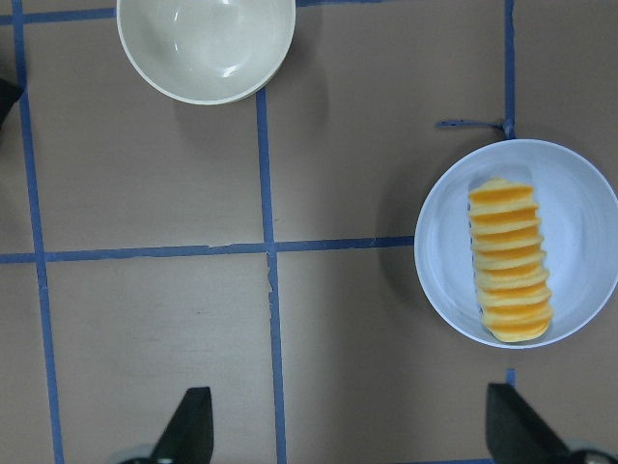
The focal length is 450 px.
jaw tip to the bread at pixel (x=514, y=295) distance - 30.4 cm.
